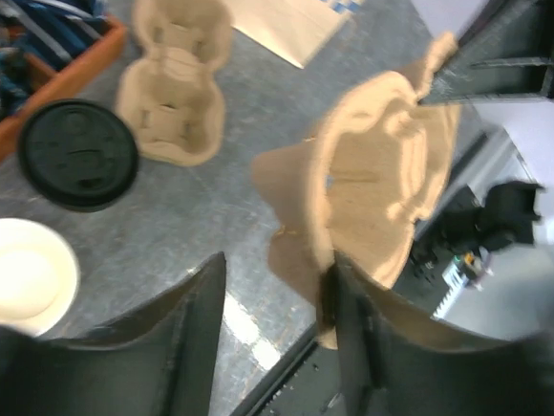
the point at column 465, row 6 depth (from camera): 68cm
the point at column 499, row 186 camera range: 51cm
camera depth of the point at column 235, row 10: 48cm
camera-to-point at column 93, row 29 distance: 35cm
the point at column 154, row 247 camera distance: 40cm
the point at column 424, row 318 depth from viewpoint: 8cm
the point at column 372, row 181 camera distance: 19cm
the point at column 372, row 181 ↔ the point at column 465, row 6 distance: 67cm
